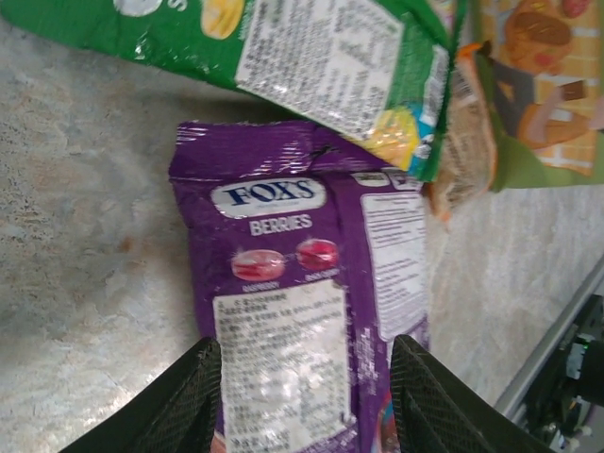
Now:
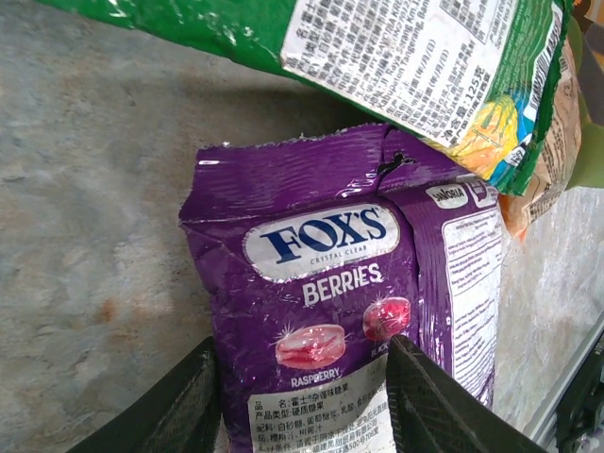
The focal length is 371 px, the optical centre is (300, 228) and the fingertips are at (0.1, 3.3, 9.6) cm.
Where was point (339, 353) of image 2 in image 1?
[279, 272]
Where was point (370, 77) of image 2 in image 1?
[295, 92]
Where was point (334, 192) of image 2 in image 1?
[276, 167]
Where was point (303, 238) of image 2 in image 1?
[251, 193]
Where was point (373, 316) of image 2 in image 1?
[304, 250]
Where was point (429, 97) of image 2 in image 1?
[339, 105]
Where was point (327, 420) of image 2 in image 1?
[269, 319]
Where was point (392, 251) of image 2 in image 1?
[319, 208]
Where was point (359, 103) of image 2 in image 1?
[290, 109]
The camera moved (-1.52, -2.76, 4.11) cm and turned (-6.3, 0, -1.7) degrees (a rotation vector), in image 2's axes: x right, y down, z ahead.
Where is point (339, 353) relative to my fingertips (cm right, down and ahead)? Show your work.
Same point in image 1: (279, 272)
Lens distortion: small
Without the rotation = (279, 272) rotated by (6.3, 0, 1.7) degrees = (278, 230)
Shift in y = 230 - 353 = -123 px
Pixels from centre = 230 - 228 = 2 px
Depth = (focal length * move down - pixels from centre * move ahead) / shift = (371 * (-2.76) - 2 * 4.11) / (-123) = (-1023.96 - 8.22) / (-123) = -1032.18 / (-123) = 8.4 cm
Right of the camera = (x - centre x) * depth / focal length = (339 - 300) * 8.4 / 371 = 0.9 cm
Down from the camera = (y - centre y) * depth / focal length = (353 - 228) * 8.4 / 371 = 2.8 cm
Offset = (right, down, depth) - fingertips = (0.9, 2.8, 8.4) - (0.1, 3.3, 9.6) = (0.8, -0.5, -1.2) cm
Would closing now pinch that exact spot? yes
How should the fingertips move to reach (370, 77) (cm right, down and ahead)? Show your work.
Same point in image 1: (295, 92)
Lens distortion: small
Without the rotation = (295, 92) rotated by (6.3, 0, 1.7) degrees = (300, 43)
Shift in x = 300 - 370 = -70 px
Pixels from centre = 300 - 300 = 0 px
Depth = (focal length * move right - pixels from centre * move ahead) / shift = (371 * (-1.52) - 0 * 4.11) / (-70) = (-563.92 - 0) / (-70) = -563.92 / (-70) = 8.1 cm
Right of the camera = (x - centre x) * depth / focal length = (370 - 300) * 8.1 / 371 = 1.5 cm
Down from the camera = (y - centre y) * depth / focal length = (77 - 228) * 8.1 / 371 = -3.3 cm
Offset = (right, down, depth) - fingertips = (1.5, -3.3, 8.1) - (0.1, 3.3, 9.6) = (1.4, -6.6, -1.5) cm
Would closing now pinch that exact spot? no
